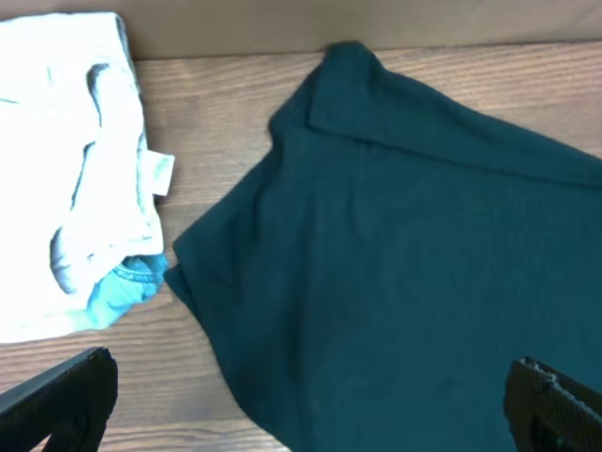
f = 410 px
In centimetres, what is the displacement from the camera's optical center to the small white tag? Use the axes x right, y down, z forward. (-14.0, -5.8, 36.5)
